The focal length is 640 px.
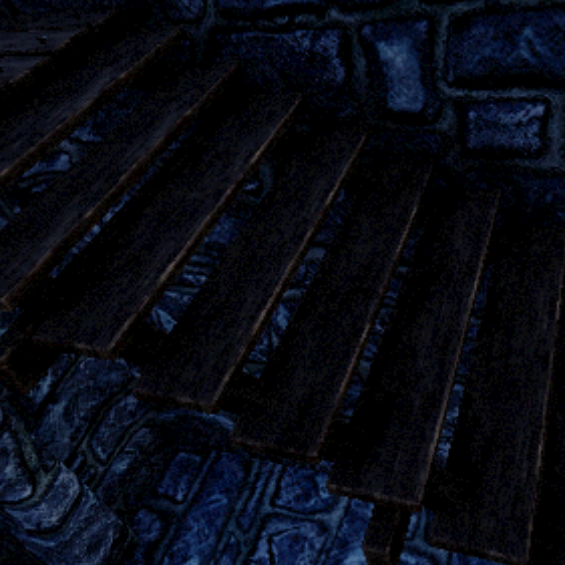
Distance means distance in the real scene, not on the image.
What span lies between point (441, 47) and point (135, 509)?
5.58 metres

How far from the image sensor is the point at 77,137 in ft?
14.8

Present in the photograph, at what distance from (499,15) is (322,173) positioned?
1098 mm

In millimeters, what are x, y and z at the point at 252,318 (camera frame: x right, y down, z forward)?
(-99, 129, 2464)

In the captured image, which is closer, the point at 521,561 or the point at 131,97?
the point at 521,561

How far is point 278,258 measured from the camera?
269cm

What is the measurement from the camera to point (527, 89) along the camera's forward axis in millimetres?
2979

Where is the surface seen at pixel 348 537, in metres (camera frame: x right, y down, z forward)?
(0.64, 2.31, 5.99)

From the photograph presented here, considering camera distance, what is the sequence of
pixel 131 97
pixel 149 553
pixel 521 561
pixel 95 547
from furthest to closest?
pixel 149 553, pixel 95 547, pixel 131 97, pixel 521 561

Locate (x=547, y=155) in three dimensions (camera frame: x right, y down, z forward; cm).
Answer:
(139, -66, 318)

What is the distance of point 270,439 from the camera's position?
228 centimetres

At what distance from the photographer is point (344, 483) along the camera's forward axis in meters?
2.27

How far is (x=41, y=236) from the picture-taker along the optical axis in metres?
2.50

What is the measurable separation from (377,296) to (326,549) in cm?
406

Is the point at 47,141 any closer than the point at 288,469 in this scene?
Yes

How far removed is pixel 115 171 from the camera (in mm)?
2747

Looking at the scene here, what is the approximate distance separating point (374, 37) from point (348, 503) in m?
4.56

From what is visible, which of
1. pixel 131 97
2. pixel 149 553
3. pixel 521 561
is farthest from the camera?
pixel 149 553

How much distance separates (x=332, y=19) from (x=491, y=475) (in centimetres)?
225

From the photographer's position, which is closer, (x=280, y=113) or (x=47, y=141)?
(x=47, y=141)

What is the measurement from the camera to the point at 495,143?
128 inches

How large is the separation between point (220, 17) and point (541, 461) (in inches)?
106

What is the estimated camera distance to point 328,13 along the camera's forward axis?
3133 mm
